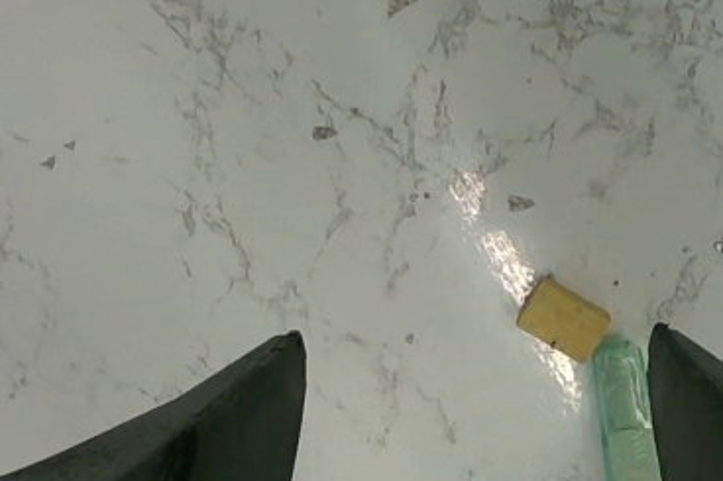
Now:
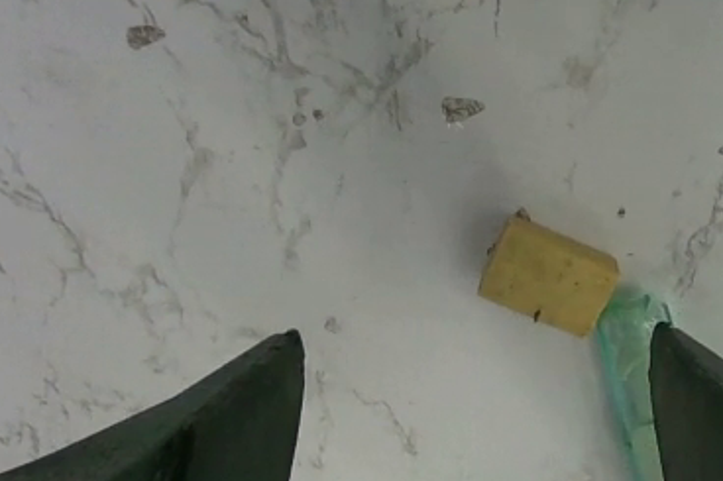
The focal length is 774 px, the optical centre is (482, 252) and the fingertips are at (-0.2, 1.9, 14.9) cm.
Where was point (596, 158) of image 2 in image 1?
[603, 245]
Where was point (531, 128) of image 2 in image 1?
[563, 221]
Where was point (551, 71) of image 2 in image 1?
[579, 186]
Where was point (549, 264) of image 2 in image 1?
[565, 310]
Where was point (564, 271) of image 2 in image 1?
[575, 316]
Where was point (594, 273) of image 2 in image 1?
[594, 320]
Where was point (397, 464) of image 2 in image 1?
[440, 448]
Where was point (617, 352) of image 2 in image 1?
[605, 376]
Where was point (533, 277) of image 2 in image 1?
[553, 317]
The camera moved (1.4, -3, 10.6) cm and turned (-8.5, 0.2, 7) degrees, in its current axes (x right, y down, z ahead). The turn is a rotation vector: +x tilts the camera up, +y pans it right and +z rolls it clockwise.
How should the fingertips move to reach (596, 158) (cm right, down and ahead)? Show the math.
In image 1: (603, 245)
Lens distortion: small
Without the rotation = (603, 245) rotated by (8.5, -0.2, -7) degrees = (593, 115)
Parallax in y = 115 - 158 = -43 px
Pixels from centre = 115 - 252 = -137 px
Depth = (focal length × move down - pixels from centre × move ahead) / parallax = (774 × (-3) - (-137) × 10.6) / (-43) = (-2322 - (-1452.2)) / (-43) = -869.8 / (-43) = 20.2 cm
Right of the camera = (x - centre x) × depth / focal length = (596 - 482) × 20.2 / 774 = 3.0 cm
Down from the camera = (y - centre y) × depth / focal length = (158 - 252) × 20.2 / 774 = -2.5 cm
Offset = (right, down, depth) - fingertips = (3.0, -2.5, 20.2) - (-0.2, 1.9, 14.9) = (3.2, -4.4, 5.3) cm
Is that point where the fingertips would close? no
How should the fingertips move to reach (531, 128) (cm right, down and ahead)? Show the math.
In image 1: (563, 221)
Lens distortion: small
Without the rotation = (563, 221) rotated by (8.5, -0.2, -7) degrees = (550, 95)
Parallax in y = 95 - 128 = -33 px
Pixels from centre = 95 - 252 = -157 px
Depth = (focal length × move down - pixels from centre × move ahead) / parallax = (774 × (-3) - (-157) × 10.6) / (-33) = (-2322 - (-1664.2)) / (-33) = -657.8 / (-33) = 19.9 cm
Right of the camera = (x - centre x) × depth / focal length = (531 - 482) × 19.9 / 774 = 1.3 cm
Down from the camera = (y - centre y) × depth / focal length = (128 - 252) × 19.9 / 774 = -3.2 cm
Offset = (right, down, depth) - fingertips = (1.3, -3.2, 19.9) - (-0.2, 1.9, 14.9) = (1.5, -5.1, 5.0) cm
Is that point where the fingertips would close? no
